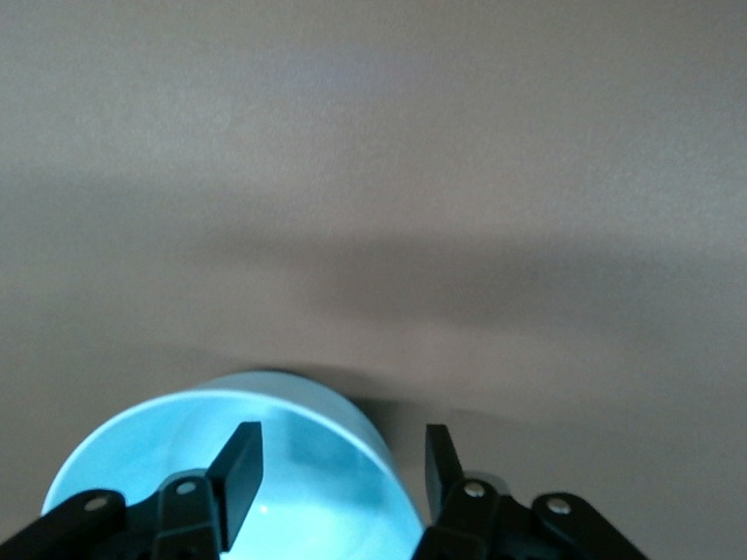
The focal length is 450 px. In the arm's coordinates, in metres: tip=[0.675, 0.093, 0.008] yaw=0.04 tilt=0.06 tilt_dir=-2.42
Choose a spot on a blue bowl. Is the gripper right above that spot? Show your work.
Blue bowl: at (140, 467)
Going straight down, the gripper lands at: (349, 434)
Error right in the image ≈ -0.072 m
Error up in the image ≈ -0.004 m
Image right, in the arm's axes = (cos(yaw), sin(yaw)) = (cos(0.04), sin(0.04)) = (0.999, 0.040)
Image up, in the arm's axes = (-sin(yaw), cos(yaw)) = (-0.040, 0.999)
Move = error right * image right + error up * image up = -0.072 * (0.999, 0.040) + (-0.004) * (-0.040, 0.999) = (-0.072, -0.007) m
New position = tip + move = (0.675, 0.093) + (-0.072, -0.007) = (0.603, 0.086) m
Distance to move = sqrt((-0.072)^2 + (-0.007)^2) = 0.072 m
Lined up (within 0.02 m)? 0.072 >= 0.02, so no
